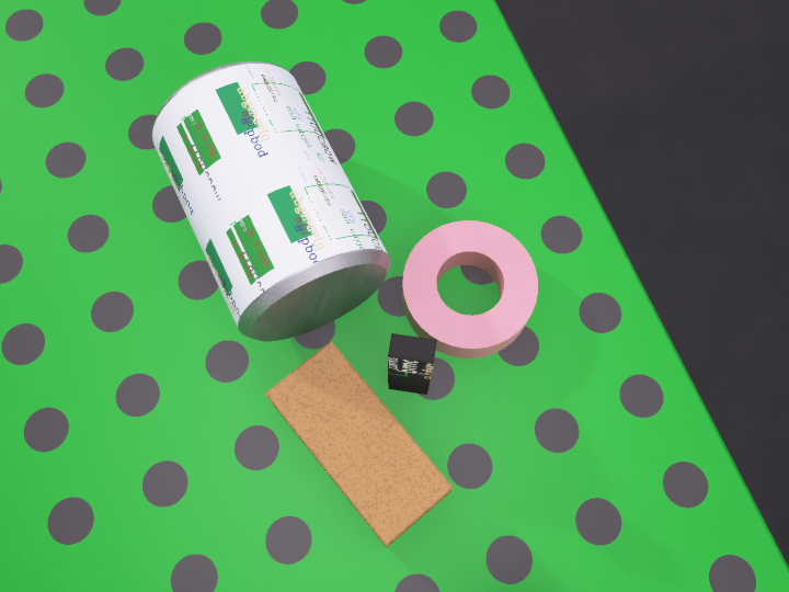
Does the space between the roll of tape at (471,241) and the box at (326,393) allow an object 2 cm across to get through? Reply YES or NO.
YES.
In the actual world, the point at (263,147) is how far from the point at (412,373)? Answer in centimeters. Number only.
11
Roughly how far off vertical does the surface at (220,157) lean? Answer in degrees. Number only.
70
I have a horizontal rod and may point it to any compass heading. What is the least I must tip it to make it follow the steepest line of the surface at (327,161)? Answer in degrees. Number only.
53
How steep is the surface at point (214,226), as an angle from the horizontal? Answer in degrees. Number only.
48
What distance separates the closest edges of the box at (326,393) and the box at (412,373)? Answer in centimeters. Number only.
1
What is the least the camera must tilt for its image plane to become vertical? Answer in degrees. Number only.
72
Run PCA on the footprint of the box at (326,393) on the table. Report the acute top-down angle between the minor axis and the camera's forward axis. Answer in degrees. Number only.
50
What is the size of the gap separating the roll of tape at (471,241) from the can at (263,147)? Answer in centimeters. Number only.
1
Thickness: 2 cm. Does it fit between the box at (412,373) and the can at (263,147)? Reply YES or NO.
YES.
